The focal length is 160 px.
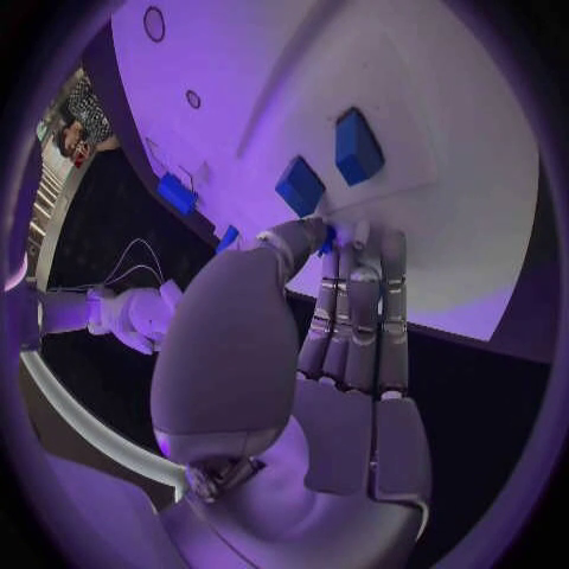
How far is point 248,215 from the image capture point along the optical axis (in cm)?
18.0

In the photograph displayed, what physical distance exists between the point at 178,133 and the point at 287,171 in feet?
0.40

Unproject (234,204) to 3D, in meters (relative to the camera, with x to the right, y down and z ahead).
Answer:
(-0.063, -0.078, 0.177)

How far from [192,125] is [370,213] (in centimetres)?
14.1

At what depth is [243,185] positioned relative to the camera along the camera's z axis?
0.13 metres

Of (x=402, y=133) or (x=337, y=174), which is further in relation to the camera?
(x=337, y=174)

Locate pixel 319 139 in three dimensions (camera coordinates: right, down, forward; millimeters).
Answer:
(15, -55, 63)

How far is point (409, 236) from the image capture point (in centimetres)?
8.0

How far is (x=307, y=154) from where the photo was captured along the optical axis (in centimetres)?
7.3

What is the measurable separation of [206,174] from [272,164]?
0.339ft

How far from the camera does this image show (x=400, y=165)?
0.05m

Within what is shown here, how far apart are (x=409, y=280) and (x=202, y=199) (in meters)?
0.28

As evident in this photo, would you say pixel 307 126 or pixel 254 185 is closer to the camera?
pixel 307 126

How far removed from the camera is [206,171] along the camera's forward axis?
0.14 meters

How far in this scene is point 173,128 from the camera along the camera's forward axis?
0.322ft

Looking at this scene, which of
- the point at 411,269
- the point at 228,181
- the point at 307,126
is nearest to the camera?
the point at 307,126

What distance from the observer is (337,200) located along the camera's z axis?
0.09 metres

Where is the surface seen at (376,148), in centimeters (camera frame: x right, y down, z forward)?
(3.7, -4.5, 5.0)

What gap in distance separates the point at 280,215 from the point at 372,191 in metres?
0.09

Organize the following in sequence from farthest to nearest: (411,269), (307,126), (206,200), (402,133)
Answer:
1. (206,200)
2. (411,269)
3. (307,126)
4. (402,133)

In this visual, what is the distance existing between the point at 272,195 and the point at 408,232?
10.2 cm

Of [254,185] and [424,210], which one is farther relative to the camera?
[254,185]

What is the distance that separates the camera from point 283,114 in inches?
2.41
